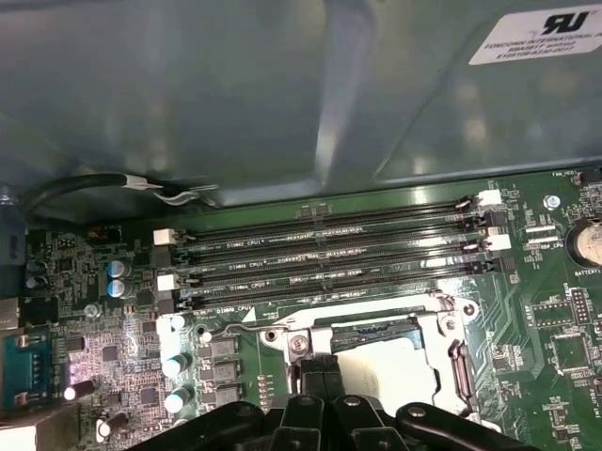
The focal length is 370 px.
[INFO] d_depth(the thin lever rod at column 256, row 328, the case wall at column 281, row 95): 7.8 cm
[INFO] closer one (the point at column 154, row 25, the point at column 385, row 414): the point at column 154, row 25
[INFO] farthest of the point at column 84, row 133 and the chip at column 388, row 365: the chip at column 388, row 365
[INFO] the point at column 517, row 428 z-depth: 16.8 cm
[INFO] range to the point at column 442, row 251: 17.8 cm
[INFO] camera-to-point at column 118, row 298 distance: 17.5 cm
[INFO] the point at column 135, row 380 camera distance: 16.9 cm
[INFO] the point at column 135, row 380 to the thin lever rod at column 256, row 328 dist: 5.9 cm
